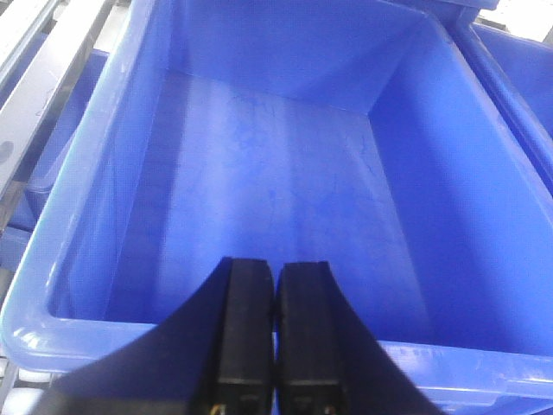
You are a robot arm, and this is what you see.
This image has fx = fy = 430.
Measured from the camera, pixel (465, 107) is 16.9 inches away.
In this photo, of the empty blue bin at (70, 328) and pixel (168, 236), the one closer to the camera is the empty blue bin at (70, 328).
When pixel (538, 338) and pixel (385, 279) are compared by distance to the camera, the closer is pixel (538, 338).
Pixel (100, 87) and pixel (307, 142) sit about 12.9 inches from each other.
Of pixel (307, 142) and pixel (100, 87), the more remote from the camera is pixel (307, 142).
